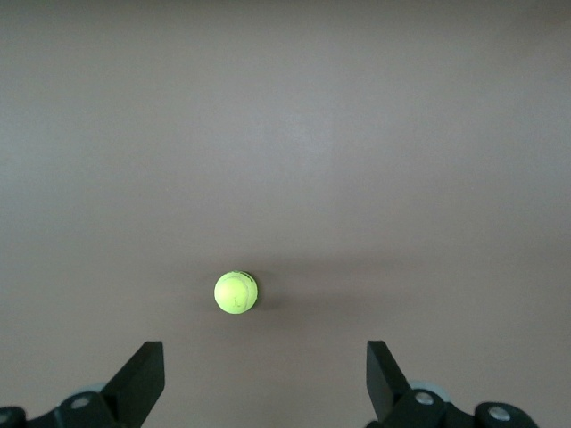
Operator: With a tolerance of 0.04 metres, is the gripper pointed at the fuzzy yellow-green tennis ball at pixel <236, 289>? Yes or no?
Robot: no
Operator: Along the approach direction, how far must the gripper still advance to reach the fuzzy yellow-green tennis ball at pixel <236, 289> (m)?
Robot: 0.339 metres.
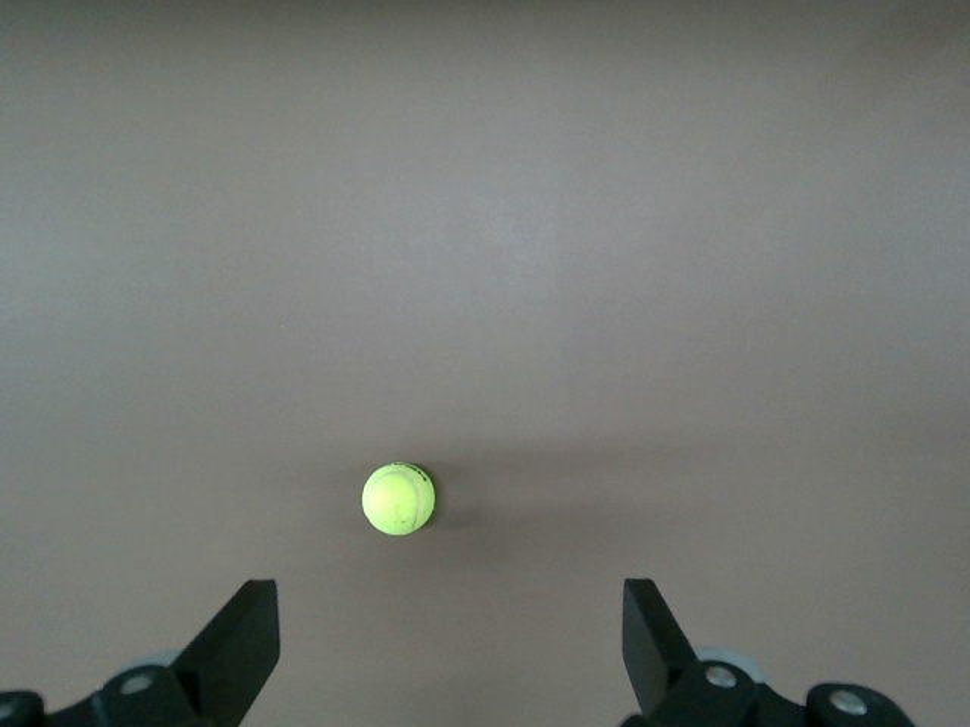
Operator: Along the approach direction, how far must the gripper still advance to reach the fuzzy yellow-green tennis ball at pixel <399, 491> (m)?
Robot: 0.346 metres.
